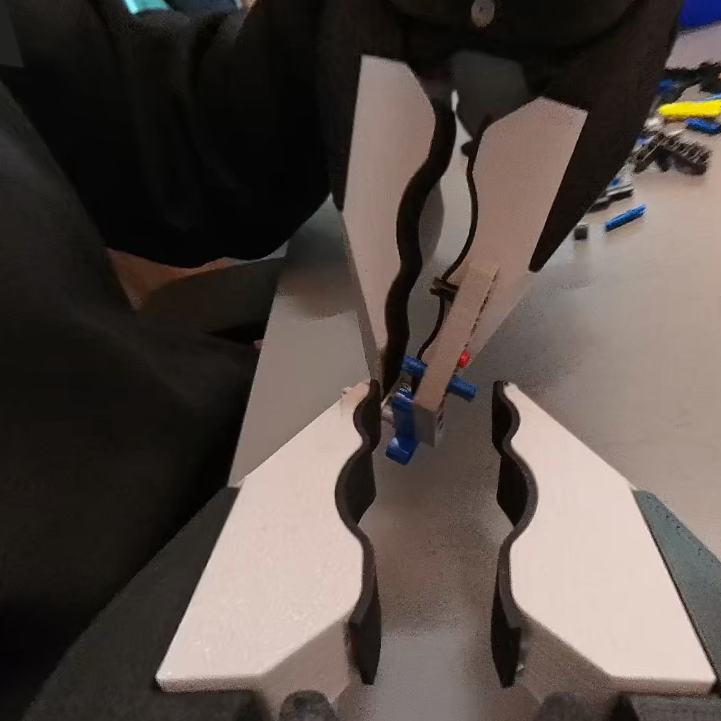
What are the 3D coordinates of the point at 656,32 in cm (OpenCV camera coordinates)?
(7.2, -7.6, 12.2)

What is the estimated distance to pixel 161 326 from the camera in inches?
12.37

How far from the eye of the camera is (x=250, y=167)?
12.97 inches

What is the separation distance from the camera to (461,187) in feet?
1.233

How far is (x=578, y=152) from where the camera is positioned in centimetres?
13.3

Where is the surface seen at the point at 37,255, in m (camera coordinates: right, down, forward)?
(-0.131, -0.039, 0.245)

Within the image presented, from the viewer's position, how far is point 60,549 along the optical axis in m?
0.194

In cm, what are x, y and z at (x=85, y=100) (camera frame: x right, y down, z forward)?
(-14.4, -13.6, 32.8)

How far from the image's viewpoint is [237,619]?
0.224 ft

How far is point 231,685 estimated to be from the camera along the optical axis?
6.0cm

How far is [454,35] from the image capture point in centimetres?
14.2

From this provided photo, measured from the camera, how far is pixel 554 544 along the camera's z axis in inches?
2.89
